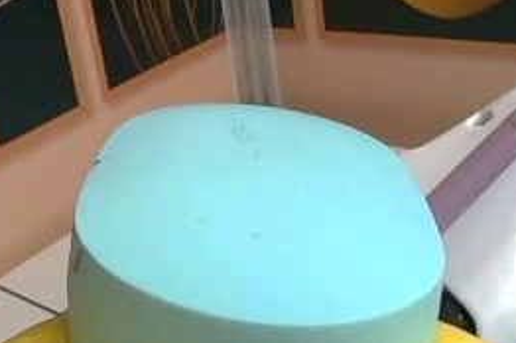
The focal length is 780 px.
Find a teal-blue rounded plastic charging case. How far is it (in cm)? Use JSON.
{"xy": [258, 255], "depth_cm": 7.2}
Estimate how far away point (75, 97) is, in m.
0.800
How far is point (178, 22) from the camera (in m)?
0.911
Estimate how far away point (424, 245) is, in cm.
7.7
